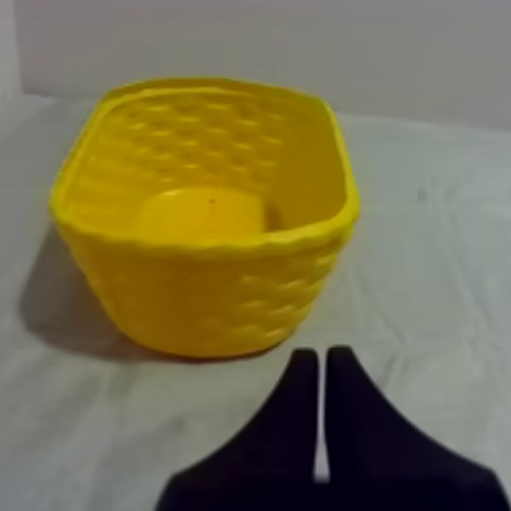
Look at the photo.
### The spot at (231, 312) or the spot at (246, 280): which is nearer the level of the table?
spot at (231, 312)

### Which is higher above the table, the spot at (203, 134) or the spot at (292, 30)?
spot at (292, 30)

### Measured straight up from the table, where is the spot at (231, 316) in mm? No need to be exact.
54

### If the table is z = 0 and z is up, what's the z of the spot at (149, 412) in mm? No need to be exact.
0

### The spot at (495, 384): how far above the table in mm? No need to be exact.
0

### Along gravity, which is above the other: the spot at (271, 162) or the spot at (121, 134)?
spot at (121, 134)

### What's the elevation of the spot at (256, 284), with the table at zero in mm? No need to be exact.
83

